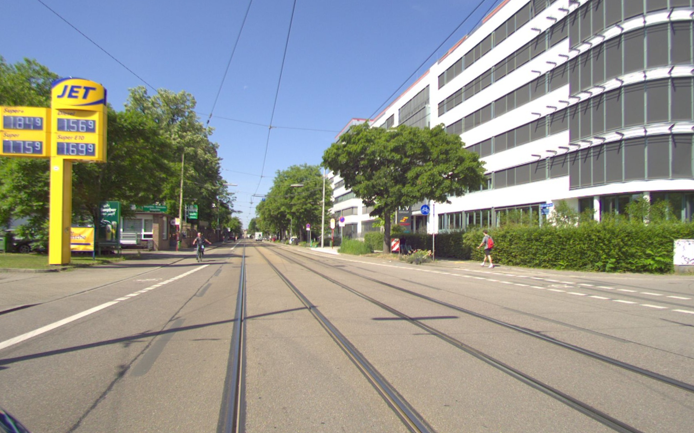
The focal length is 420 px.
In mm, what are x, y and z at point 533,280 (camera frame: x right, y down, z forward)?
(6732, 2240, 14945)

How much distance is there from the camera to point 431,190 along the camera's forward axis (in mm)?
23186

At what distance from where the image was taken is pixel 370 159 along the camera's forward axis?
27.4 metres

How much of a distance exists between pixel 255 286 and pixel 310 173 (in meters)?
56.5

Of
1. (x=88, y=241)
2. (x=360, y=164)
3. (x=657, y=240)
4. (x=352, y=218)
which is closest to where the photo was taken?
(x=657, y=240)

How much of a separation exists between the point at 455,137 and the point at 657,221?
459 inches

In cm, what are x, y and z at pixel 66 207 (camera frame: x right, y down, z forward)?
(-1223, -37, 1810)

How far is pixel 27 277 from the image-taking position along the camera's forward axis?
49.5 feet

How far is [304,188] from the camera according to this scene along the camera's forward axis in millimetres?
61592

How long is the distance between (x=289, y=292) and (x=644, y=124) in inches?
922

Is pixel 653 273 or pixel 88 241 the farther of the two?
pixel 88 241

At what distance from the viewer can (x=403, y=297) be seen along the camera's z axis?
10786mm

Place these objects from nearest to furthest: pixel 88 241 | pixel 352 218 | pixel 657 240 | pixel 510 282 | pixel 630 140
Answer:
pixel 510 282
pixel 657 240
pixel 88 241
pixel 630 140
pixel 352 218

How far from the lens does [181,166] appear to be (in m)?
52.3

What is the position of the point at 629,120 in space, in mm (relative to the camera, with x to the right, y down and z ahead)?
(16395, -5419, 24260)

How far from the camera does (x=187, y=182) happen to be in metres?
52.2

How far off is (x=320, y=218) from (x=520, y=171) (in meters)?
32.8

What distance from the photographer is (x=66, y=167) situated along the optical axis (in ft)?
59.3

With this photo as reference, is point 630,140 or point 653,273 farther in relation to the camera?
point 630,140

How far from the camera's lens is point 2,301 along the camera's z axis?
996cm

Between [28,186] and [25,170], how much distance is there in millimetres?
1145

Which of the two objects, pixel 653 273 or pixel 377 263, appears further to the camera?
pixel 377 263

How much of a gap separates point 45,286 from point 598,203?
28714 mm
